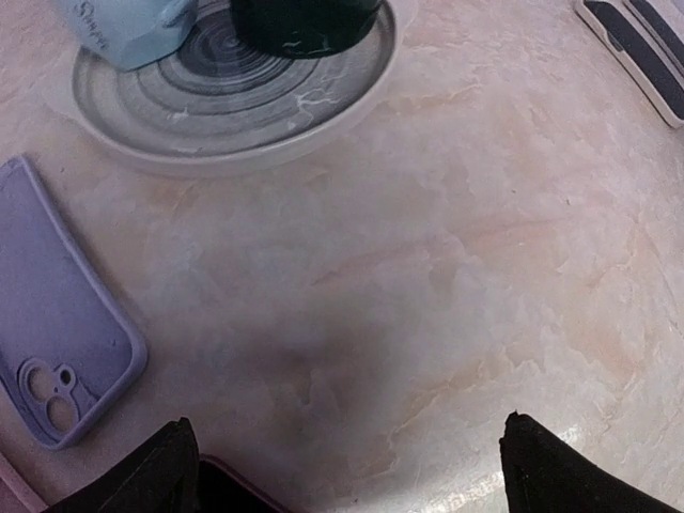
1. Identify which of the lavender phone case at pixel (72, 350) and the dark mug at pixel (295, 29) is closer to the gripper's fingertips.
the lavender phone case
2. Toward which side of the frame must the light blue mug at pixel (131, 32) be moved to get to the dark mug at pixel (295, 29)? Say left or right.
right
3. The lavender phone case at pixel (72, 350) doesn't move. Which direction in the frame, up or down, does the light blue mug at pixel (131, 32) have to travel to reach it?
down
